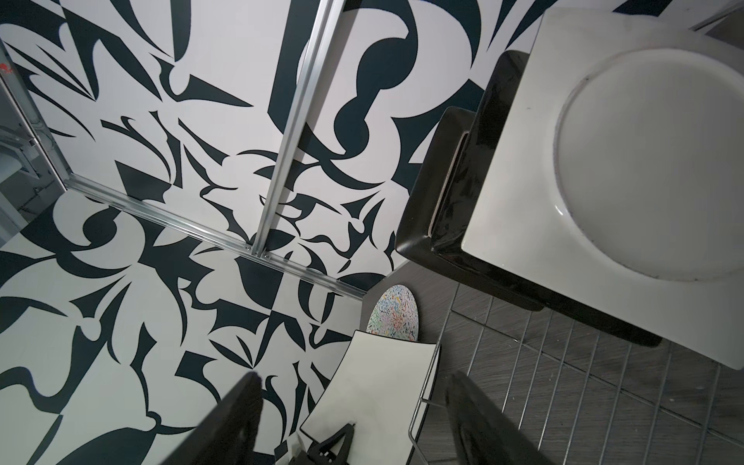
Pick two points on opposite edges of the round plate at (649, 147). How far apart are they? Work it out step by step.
Actual size ≈ 15.3 cm
Edge pixels: (648, 49), (648, 275)
Apparent size = 275 - 49 = 226 px
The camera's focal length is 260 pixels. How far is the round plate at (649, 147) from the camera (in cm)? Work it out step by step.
Depth = focal length × actual size / apparent size = 260 × 15.3 / 226 = 17.6 cm
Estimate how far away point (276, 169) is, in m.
0.563
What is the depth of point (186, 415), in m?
0.623
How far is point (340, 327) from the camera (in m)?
0.905
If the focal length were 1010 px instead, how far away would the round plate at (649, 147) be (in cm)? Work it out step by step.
Depth = focal length × actual size / apparent size = 1010 × 15.3 / 226 = 68.4 cm
